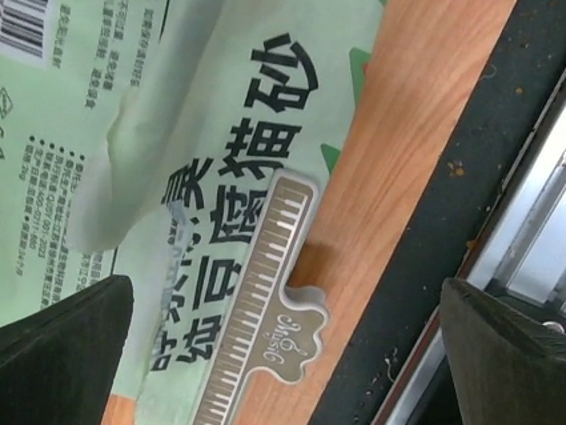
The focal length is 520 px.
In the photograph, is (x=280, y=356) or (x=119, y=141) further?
(x=280, y=356)

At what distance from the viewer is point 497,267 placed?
24.9 cm

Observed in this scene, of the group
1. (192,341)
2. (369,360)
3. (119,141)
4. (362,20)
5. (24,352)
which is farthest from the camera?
(369,360)

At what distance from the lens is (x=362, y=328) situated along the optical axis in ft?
0.931

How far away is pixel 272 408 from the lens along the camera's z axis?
28.7 cm

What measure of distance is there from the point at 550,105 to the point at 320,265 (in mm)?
133

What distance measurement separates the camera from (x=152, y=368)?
0.743ft

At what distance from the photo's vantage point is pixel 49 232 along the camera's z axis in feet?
0.650

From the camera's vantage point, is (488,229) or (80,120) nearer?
(80,120)

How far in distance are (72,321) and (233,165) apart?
101 millimetres

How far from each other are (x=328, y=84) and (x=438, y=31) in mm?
68

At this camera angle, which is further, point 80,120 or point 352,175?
point 352,175

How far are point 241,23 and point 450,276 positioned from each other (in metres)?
0.174

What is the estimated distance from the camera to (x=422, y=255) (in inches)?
10.51

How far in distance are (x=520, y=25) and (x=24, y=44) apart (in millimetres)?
204

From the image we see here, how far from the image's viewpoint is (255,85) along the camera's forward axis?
180 millimetres

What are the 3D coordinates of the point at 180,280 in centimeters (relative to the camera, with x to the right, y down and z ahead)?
(-4.2, 2.8, 21.3)

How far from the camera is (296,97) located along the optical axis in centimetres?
18.8

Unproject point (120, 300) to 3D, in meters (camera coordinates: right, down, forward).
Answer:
(-0.044, 0.024, 0.143)

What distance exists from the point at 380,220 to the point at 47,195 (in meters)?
0.145

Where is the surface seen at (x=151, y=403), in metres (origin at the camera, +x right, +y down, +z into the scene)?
(-0.061, 0.088, 0.240)

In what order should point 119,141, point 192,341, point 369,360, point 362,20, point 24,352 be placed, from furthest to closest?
point 369,360 → point 192,341 → point 362,20 → point 119,141 → point 24,352

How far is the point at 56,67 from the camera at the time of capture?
181 millimetres
